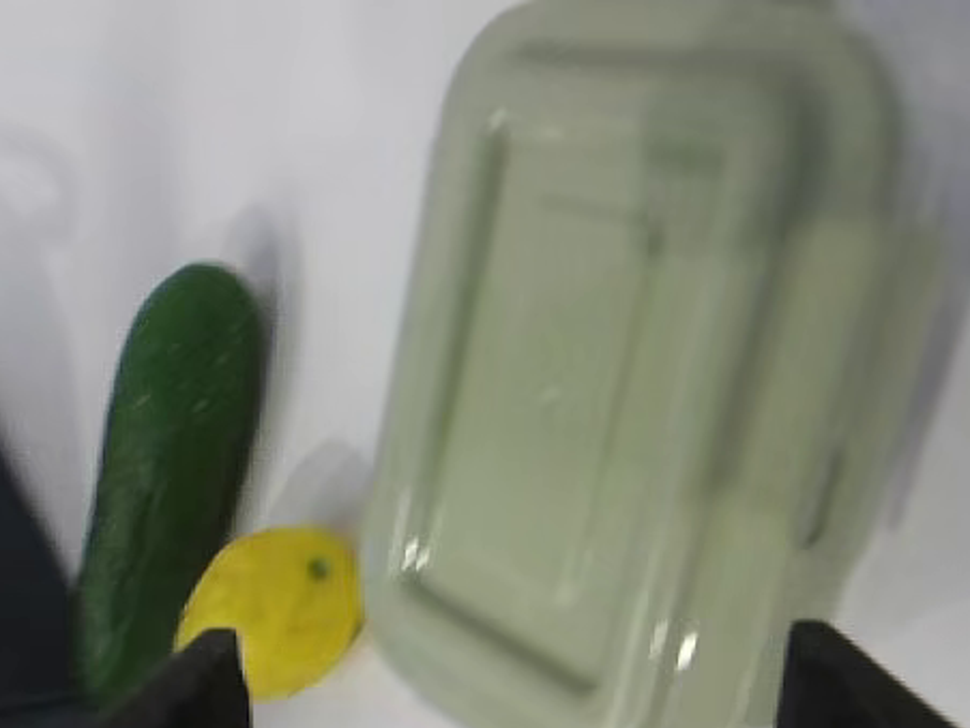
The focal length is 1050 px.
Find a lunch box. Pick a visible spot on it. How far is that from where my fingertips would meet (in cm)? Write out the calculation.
Where the fingertips would meet: pixel (505, 698), depth ≈ 12.1 cm
Lunch box: pixel (629, 396), depth ≈ 18.4 cm
Ahead = object depth − fingertip depth = 18.4 − 12.1 = 6.3 cm
Right of the fingertips ≈ 2.1 cm
Down from the fingertips ≈ -4.0 cm
Total distance = √(ahead² + right² + down²) = √(6.3² + 2.1² + (-4.0)²) = 7.8 cm
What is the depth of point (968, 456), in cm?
20.1
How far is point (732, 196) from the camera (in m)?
0.167
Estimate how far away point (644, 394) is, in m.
0.182
